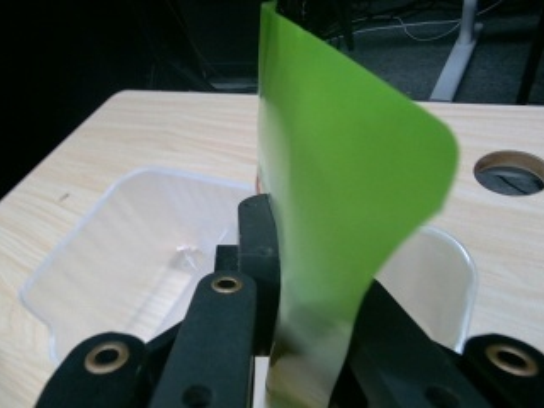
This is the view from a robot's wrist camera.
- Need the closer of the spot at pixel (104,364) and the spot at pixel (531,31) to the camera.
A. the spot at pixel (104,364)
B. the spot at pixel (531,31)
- A. the spot at pixel (104,364)
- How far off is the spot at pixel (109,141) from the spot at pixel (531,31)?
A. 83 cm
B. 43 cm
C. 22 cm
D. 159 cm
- D. 159 cm
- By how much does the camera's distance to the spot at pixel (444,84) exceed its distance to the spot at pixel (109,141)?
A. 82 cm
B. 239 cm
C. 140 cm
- A. 82 cm
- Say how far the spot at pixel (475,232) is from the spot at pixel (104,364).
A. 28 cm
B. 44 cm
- A. 28 cm
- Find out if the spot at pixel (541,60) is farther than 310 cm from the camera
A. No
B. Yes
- A. No
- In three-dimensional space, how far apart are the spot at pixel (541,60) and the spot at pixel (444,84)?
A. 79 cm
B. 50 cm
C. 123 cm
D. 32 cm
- D. 32 cm
